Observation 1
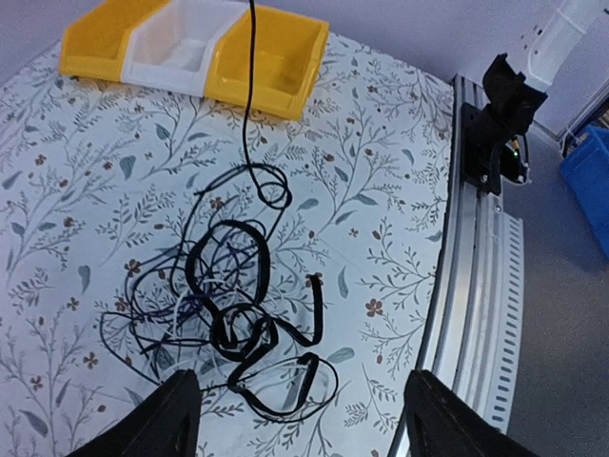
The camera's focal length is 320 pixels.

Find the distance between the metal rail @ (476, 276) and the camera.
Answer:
335 mm.
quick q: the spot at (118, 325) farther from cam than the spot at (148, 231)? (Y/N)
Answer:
N.
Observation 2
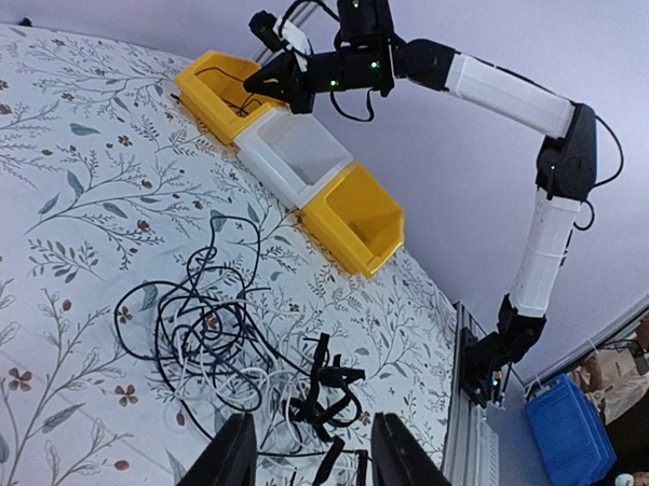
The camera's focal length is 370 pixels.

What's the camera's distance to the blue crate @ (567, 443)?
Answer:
537 mm.
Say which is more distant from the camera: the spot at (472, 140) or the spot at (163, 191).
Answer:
The spot at (472, 140).
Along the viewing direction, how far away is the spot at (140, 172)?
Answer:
306 mm.
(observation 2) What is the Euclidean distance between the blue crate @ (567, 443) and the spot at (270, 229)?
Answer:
684 mm.
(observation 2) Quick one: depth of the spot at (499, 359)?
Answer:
546 mm.
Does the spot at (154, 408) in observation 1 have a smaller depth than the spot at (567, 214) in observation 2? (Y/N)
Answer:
Y.
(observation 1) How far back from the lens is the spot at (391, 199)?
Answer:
365 mm.
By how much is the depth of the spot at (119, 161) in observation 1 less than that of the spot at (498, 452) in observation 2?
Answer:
133 mm.
